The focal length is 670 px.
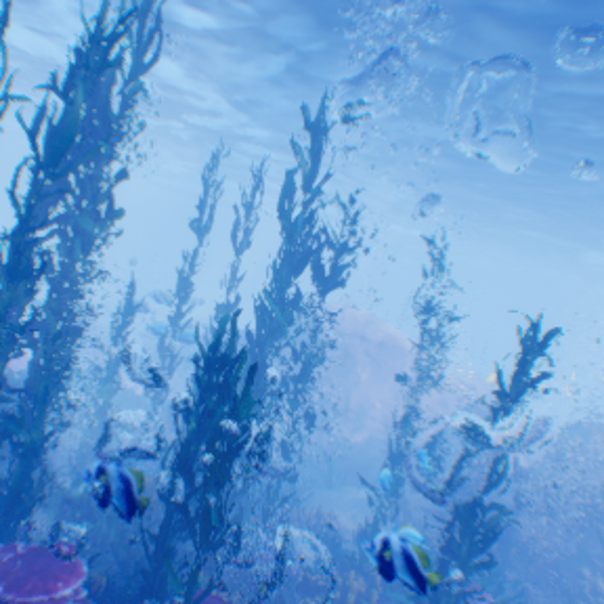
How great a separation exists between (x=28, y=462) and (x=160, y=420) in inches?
441

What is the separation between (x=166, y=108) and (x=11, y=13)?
975 cm

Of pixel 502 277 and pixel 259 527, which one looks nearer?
pixel 259 527

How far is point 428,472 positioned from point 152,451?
27.7ft

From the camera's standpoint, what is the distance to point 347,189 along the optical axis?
43.2m

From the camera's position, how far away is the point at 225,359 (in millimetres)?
7554

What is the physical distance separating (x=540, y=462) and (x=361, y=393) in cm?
755

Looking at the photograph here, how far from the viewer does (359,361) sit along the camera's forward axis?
24.4 metres

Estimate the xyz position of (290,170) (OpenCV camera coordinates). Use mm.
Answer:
(-232, -2214, 11513)

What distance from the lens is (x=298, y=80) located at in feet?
77.4

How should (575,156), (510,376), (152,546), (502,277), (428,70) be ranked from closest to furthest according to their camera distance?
(510,376) → (152,546) → (428,70) → (575,156) → (502,277)

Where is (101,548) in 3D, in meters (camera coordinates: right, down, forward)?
(-3.31, 4.05, 10.71)

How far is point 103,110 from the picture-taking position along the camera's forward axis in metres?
9.26

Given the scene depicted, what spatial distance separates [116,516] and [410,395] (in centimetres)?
583

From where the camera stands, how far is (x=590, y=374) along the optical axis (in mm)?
58310

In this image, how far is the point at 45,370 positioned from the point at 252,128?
26.0 m

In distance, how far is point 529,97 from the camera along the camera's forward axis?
19731 mm

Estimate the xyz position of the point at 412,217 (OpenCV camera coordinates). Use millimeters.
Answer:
(7483, -5813, 47271)

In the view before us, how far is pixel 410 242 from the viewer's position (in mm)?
62413

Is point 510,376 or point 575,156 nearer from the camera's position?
point 510,376

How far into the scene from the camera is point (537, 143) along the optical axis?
23738 mm

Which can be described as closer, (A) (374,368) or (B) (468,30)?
(B) (468,30)

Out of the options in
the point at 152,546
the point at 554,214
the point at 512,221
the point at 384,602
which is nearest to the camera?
the point at 152,546
